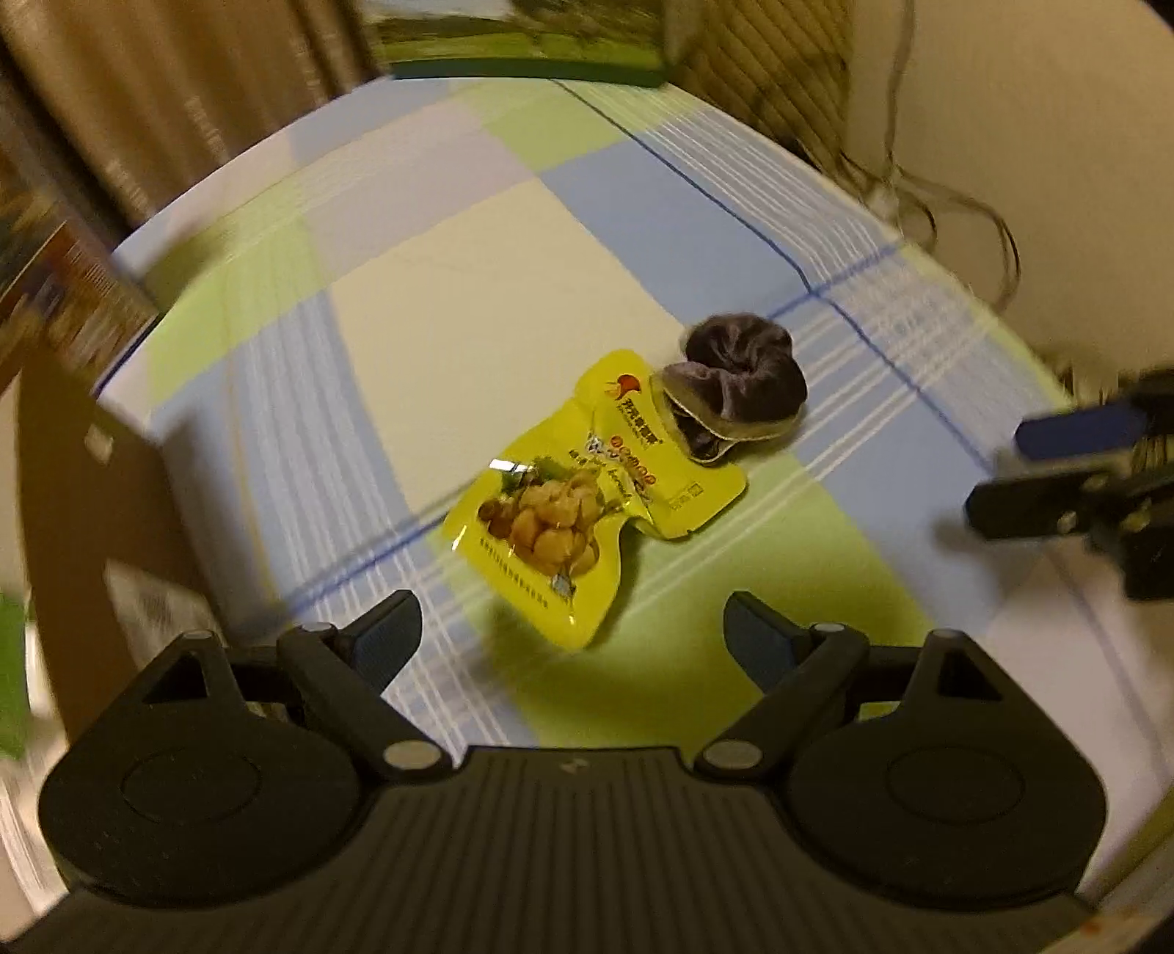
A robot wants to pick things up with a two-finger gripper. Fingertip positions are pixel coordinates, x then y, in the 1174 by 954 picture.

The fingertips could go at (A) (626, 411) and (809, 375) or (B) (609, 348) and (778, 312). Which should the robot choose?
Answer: A

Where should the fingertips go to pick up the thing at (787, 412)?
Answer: [[632, 376], [821, 426]]

